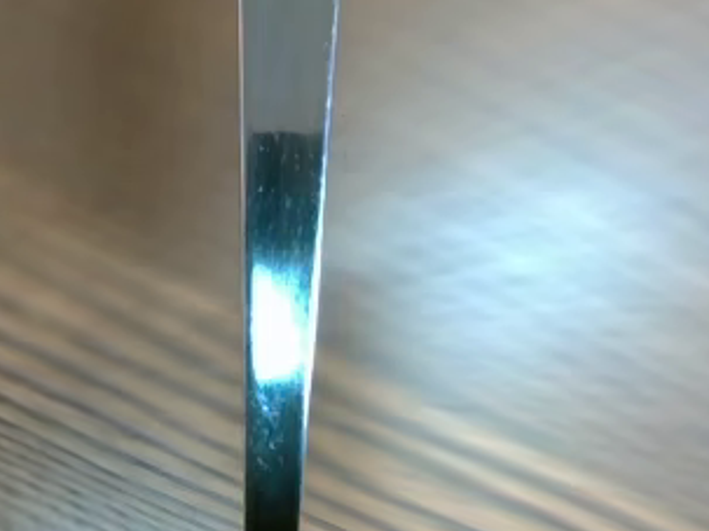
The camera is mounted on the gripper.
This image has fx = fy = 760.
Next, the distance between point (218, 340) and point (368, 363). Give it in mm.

30 millimeters

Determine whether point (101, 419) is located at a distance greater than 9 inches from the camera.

Nope

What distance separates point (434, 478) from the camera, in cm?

15.3 centimeters

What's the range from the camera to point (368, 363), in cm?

14.9 centimeters

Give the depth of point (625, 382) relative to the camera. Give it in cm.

15.6 centimeters

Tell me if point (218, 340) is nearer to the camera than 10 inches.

Yep

